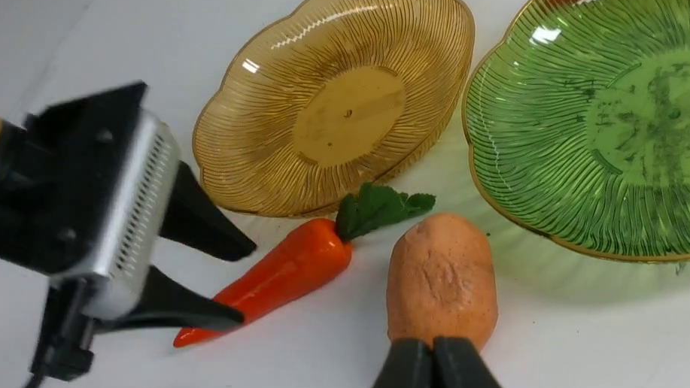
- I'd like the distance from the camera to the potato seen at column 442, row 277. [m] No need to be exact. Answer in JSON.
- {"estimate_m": 0.35}
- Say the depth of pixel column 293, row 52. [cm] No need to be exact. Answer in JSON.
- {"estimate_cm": 62}
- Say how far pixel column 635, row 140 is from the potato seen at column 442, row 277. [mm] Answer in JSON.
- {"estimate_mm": 161}
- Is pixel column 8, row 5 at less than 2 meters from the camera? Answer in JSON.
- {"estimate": true}
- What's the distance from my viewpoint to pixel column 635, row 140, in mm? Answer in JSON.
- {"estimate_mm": 408}
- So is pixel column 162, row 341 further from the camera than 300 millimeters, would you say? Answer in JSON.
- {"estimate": true}
